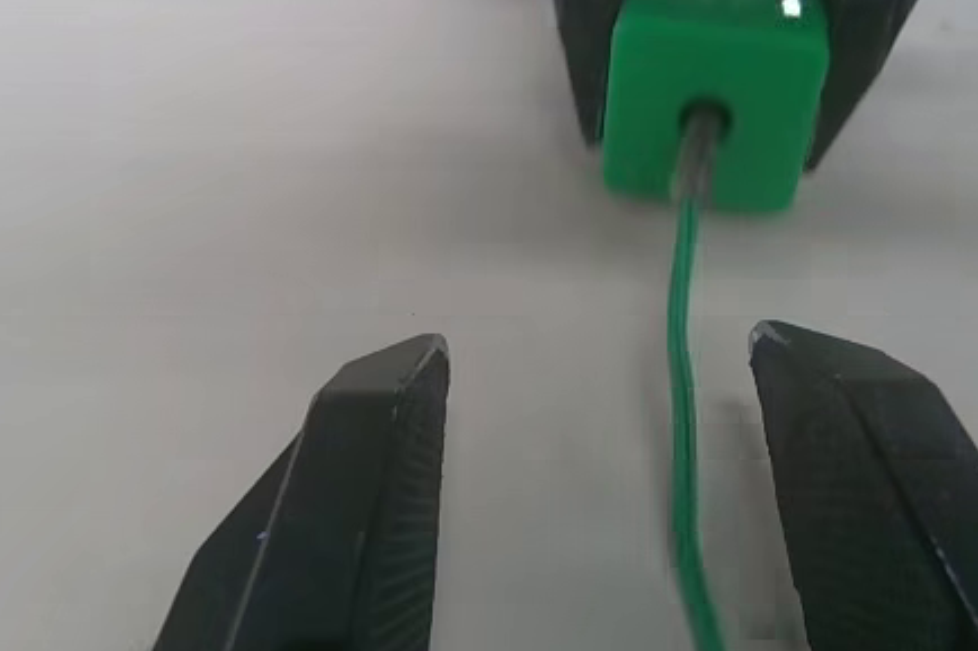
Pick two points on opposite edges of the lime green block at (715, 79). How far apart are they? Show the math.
Real size ~ 2.6 cm
Edges: (612, 69), (818, 90)
Apparent size = sqrt((818 - 612)**2 + (90 - 69)**2) = 207 px
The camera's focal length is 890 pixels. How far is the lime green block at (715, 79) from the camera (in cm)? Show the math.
Distance from the camera = focal length * real size / apparent size = 890 * 2.6 / 207 = 11.2 cm
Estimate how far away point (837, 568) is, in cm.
7.2
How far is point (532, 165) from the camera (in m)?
0.140
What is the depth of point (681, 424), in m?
0.105
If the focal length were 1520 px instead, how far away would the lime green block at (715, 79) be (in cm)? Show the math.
Distance from the camera = focal length * real size / apparent size = 1520 * 2.6 / 207 = 19.1 cm
